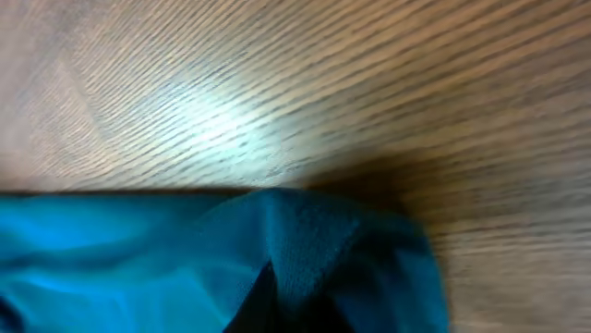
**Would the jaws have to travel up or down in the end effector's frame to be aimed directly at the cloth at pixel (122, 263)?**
down

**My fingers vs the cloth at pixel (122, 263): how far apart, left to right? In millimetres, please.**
108 millimetres left

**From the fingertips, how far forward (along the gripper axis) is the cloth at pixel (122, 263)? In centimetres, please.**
about 7.3 centimetres

